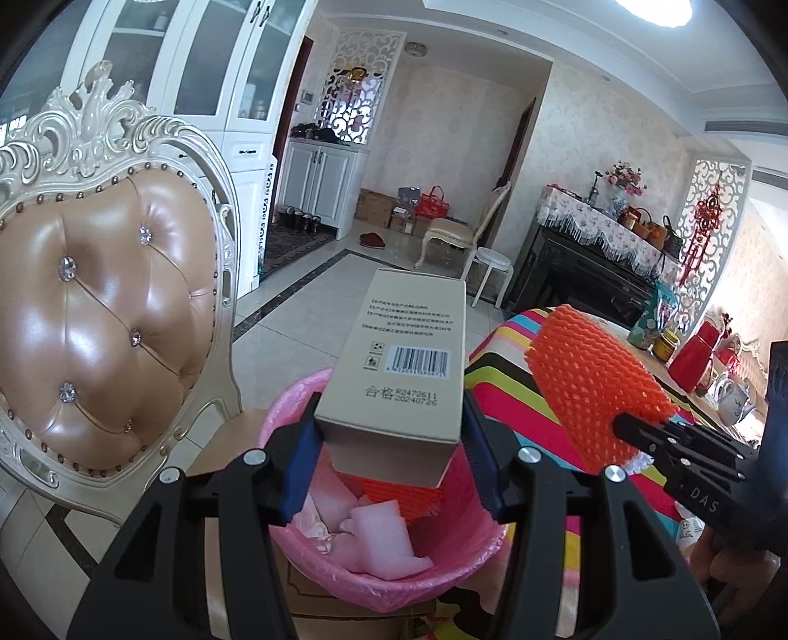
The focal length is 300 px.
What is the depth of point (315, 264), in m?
2.446
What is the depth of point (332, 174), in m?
2.732
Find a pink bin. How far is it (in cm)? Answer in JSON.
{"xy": [461, 538], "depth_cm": 25.4}
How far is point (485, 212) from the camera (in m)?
2.657
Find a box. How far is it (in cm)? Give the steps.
Position in the image: (389, 407)
Endpoints: (335, 366), (462, 386)
Size in the image = √((462 - 335)² + (386 - 366)²) = 129 px
True size ≈ 4.8 cm
Distance from the camera = focal length × true size / size in the image = 300 × 4.8 / 129 = 11.2 cm
